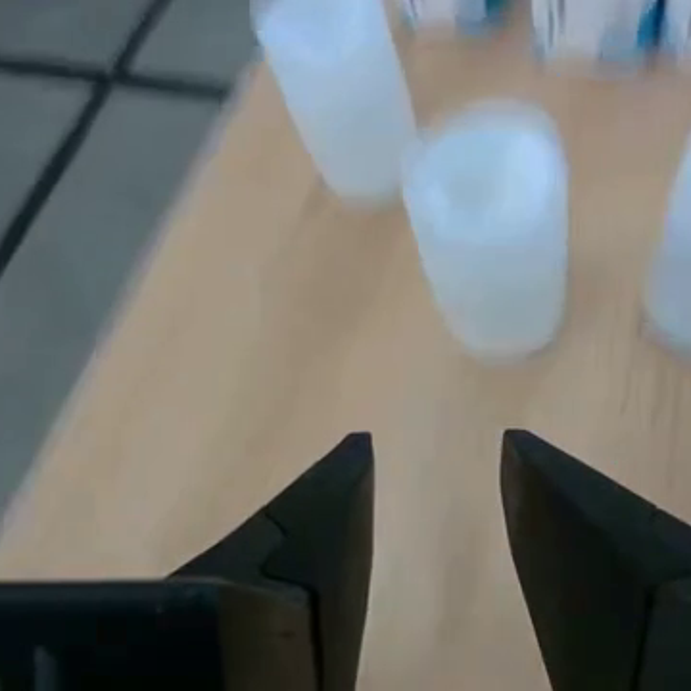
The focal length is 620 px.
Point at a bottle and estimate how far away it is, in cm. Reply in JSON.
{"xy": [327, 41], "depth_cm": 15.1}
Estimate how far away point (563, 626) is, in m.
0.079
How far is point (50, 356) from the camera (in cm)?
154.6
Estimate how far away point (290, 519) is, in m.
0.072
